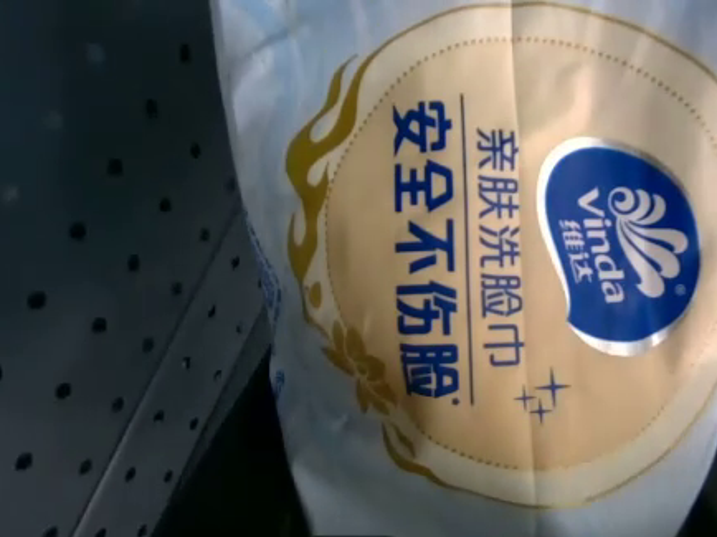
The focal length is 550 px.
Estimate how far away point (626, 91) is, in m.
0.069
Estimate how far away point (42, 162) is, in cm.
16.2
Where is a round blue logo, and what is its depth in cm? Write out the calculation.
Location: (618, 223)
Edge pixels: (554, 261), (695, 219)
Apparent size = √((695 − 554)² + (261 − 219)²) = 147 px
Actual size ≈ 1.9 cm
Depth = focal length × actual size ÷ apparent size = 550 × 1.9 ÷ 147 = 7.1 cm
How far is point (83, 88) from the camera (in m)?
0.169
